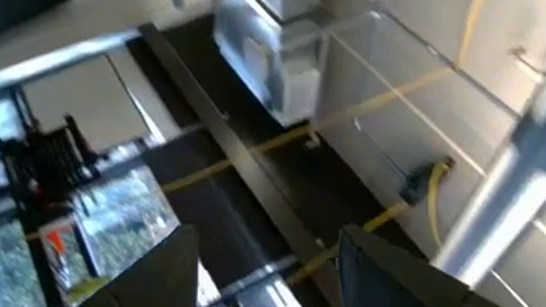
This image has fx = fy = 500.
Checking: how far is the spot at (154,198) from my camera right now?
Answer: Estimated at 4.33 metres.
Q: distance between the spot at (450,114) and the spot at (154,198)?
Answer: Approximately 2.50 metres.
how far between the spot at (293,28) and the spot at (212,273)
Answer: Roughly 2.08 metres.
